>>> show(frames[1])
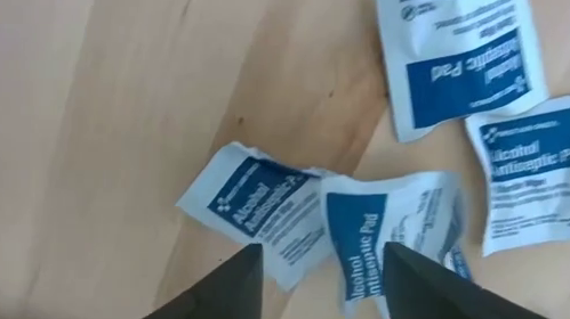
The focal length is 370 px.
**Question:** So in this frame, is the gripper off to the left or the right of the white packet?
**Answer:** left

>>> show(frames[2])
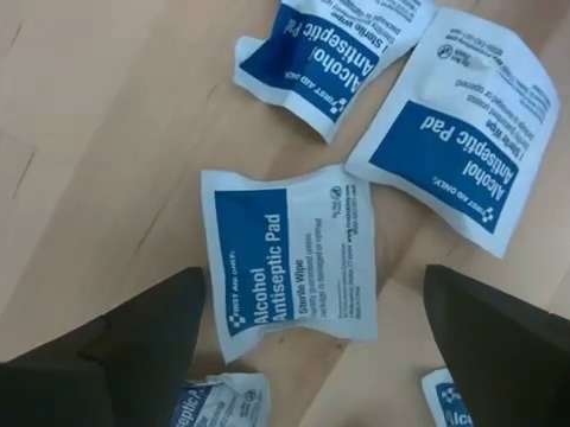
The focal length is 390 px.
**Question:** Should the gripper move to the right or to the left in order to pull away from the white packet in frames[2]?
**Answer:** left

